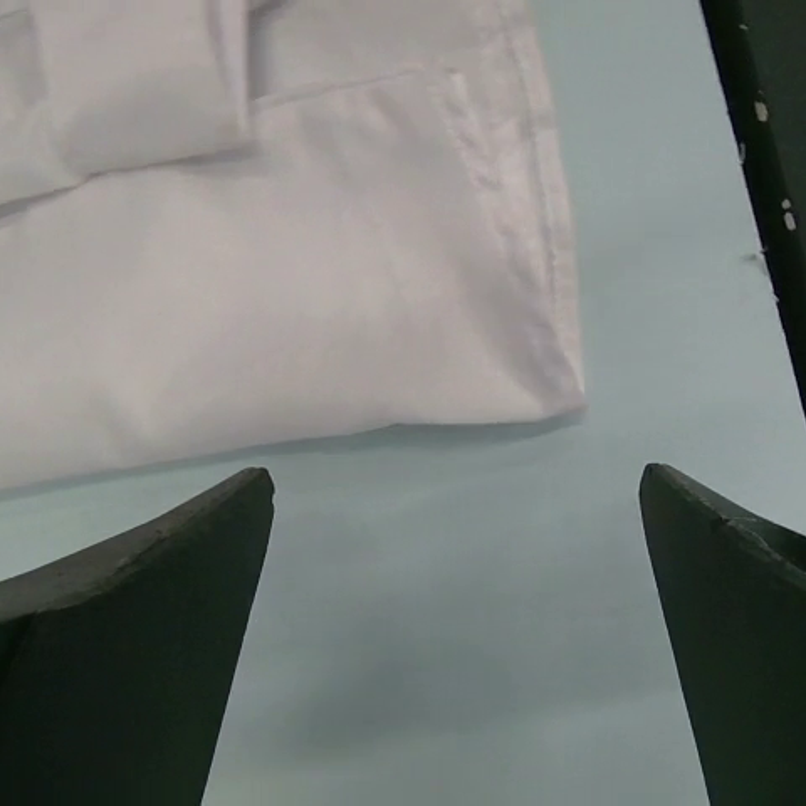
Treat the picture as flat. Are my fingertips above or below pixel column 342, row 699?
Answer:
above
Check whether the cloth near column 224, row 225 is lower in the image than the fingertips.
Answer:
no
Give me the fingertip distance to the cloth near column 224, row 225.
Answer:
109 mm
